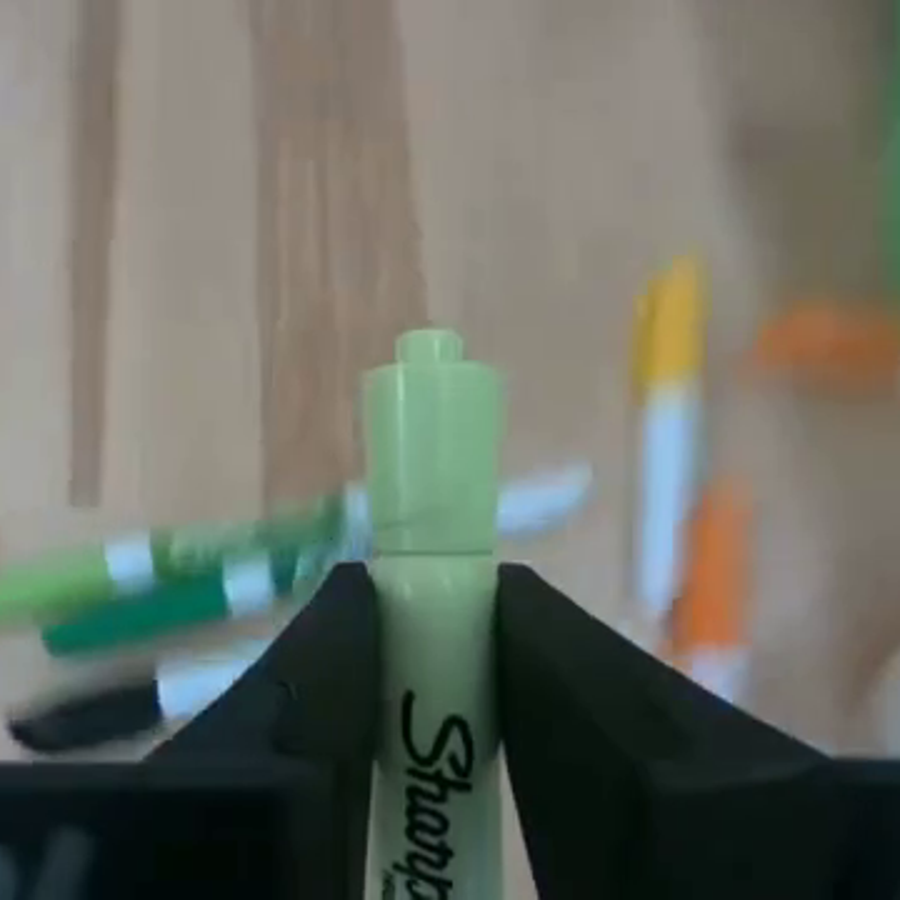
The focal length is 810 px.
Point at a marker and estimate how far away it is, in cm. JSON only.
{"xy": [671, 301], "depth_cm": 20.0}
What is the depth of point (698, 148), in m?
0.222
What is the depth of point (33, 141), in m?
0.249
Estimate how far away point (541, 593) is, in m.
0.096
